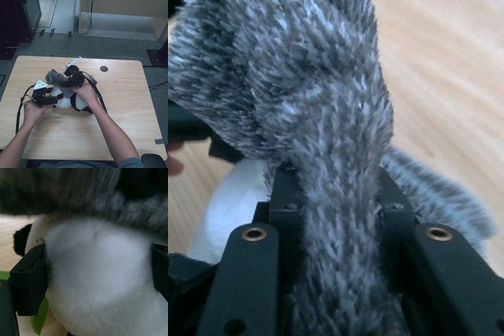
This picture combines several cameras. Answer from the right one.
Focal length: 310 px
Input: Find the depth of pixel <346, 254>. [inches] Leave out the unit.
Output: 2.7
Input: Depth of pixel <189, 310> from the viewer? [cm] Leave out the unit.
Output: 5.9
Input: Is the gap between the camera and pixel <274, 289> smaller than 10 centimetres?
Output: yes
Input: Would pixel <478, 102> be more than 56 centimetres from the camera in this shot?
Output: no
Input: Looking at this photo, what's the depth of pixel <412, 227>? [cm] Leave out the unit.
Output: 7.7
